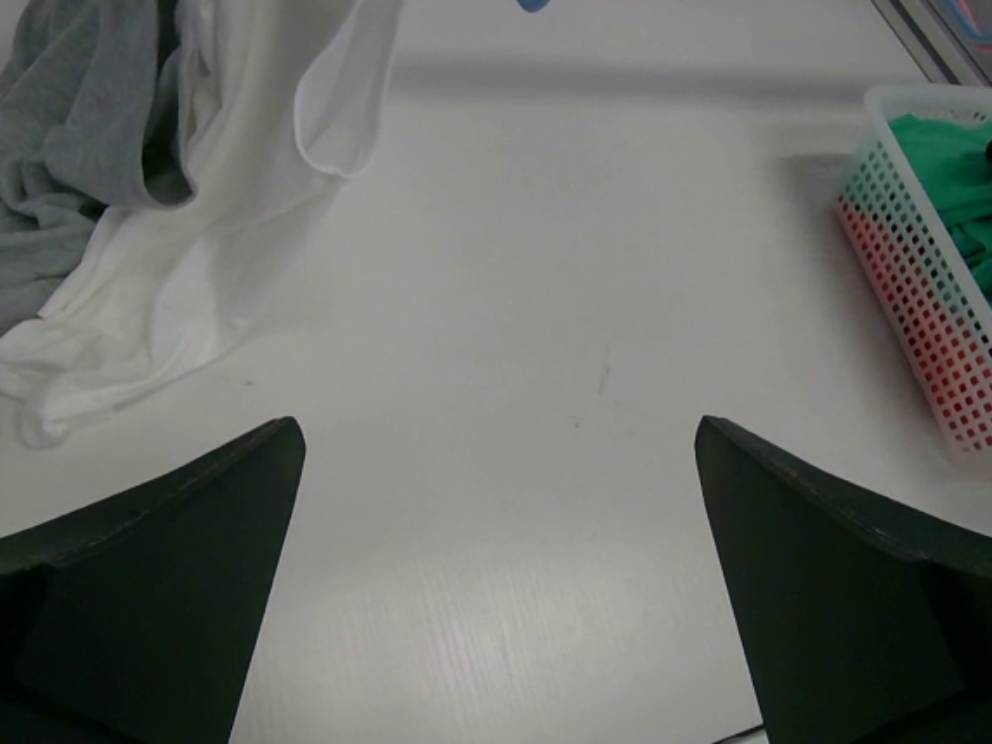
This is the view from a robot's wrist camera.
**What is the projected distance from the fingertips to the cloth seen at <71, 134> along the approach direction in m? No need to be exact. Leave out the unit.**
0.25

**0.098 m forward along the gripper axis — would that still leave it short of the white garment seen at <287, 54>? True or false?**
true

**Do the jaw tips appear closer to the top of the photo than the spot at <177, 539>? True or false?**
true

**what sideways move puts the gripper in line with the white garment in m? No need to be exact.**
0.09 to the left

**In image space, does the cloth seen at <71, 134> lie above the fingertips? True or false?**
true

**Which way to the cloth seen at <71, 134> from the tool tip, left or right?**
left

